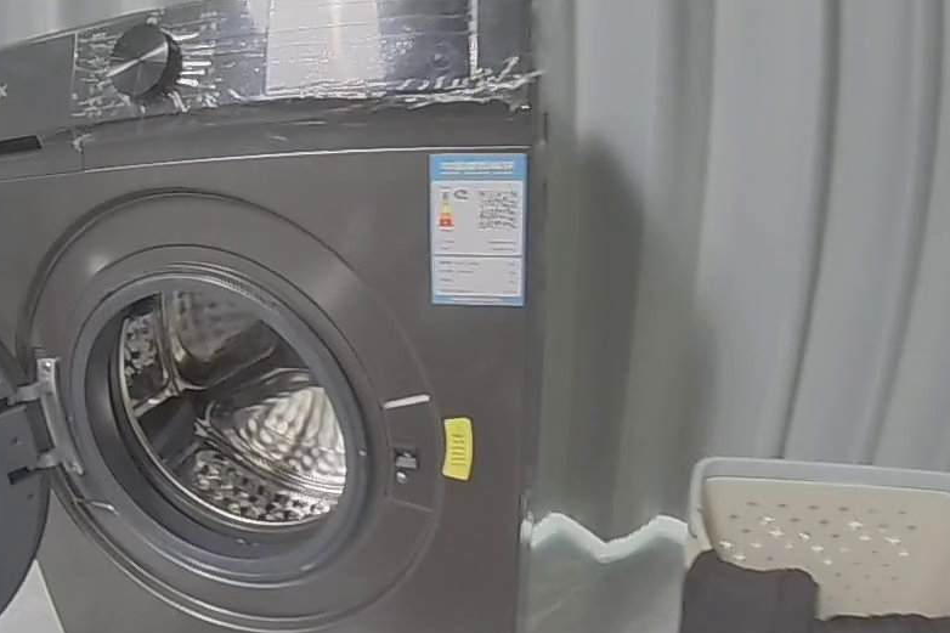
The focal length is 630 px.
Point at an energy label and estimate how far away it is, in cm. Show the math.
Pixel: (475, 215)
Edge pixels: (476, 153), (476, 304)
Size in pixels = 304 - 153 = 151 px
Actual size ~ 10.9 cm
Depth = focal length * actual size / size in pixels = 630 * 10.9 / 151 = 45.5 cm
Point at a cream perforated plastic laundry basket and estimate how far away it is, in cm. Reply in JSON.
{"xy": [889, 540], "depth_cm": 67.3}
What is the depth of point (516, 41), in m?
0.40
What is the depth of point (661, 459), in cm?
108.5
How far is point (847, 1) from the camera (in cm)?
79.7
